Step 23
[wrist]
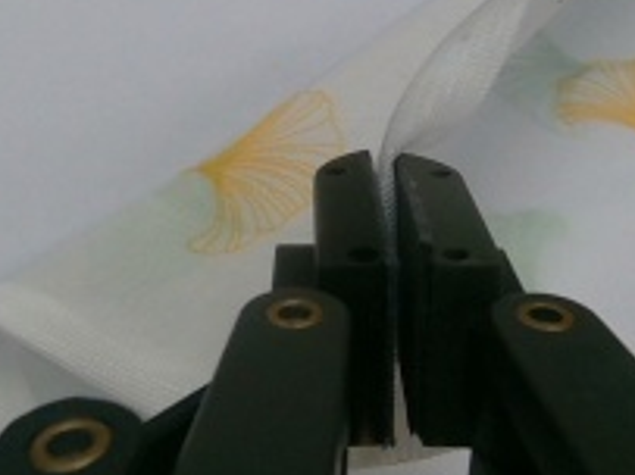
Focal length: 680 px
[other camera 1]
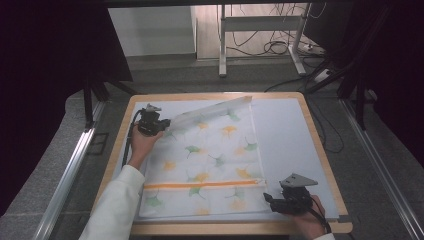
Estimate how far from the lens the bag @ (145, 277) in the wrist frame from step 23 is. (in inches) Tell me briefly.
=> Approximately 6.8 inches.
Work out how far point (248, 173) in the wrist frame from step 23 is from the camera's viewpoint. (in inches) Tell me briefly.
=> Looks like 7.4 inches.
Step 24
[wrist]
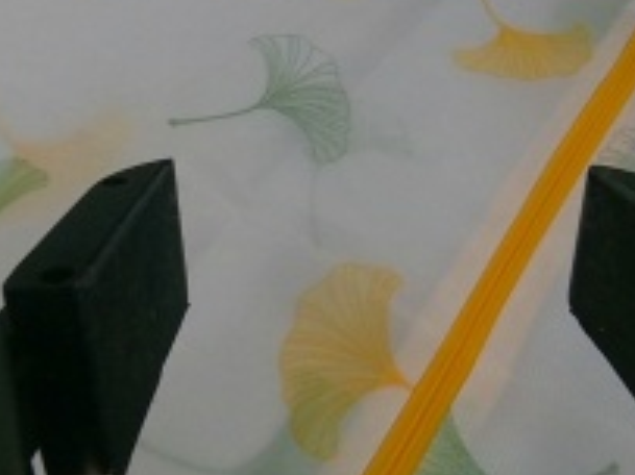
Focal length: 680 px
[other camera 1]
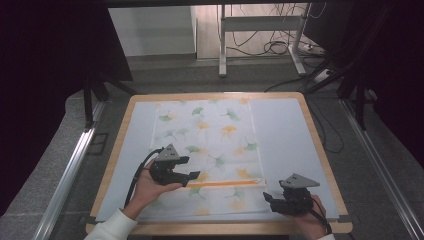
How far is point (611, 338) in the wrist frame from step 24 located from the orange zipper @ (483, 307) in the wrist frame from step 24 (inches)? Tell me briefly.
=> 3.7 inches or so.
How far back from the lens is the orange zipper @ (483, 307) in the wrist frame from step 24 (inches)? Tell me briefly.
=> About 7.6 inches from the camera.
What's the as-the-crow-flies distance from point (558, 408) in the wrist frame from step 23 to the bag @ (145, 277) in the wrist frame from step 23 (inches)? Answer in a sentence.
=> It's about 5.0 inches.
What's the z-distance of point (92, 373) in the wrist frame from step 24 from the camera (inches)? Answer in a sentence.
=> Its depth is about 3.0 inches.
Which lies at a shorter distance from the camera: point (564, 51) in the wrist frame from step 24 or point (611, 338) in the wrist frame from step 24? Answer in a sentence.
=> I'd say point (611, 338) in the wrist frame from step 24.
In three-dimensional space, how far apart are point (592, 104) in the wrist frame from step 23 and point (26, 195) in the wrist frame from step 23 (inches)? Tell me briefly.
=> roughly 6.4 inches
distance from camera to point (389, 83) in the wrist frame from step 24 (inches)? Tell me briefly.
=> Around 9.3 inches.
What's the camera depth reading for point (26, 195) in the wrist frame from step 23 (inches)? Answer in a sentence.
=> I'd estimate 7.2 inches.
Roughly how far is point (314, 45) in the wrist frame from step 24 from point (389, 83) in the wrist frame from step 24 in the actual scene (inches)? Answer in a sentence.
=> That's roughly 1.2 inches.
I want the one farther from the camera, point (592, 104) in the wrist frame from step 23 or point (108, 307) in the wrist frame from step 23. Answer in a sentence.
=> Point (592, 104) in the wrist frame from step 23 sits farther back.
